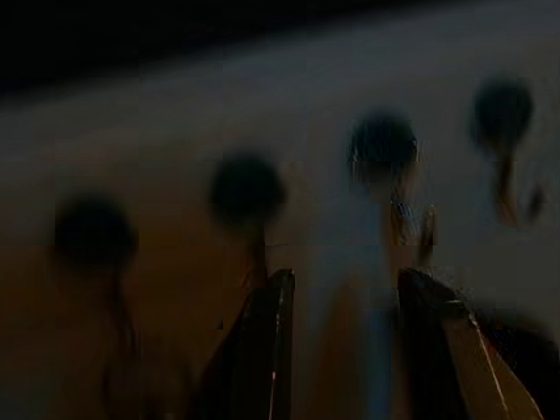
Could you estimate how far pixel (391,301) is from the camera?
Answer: 12.4 cm
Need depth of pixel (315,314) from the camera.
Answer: 12.2 cm
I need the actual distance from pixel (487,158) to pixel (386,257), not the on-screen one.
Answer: 3.9 cm
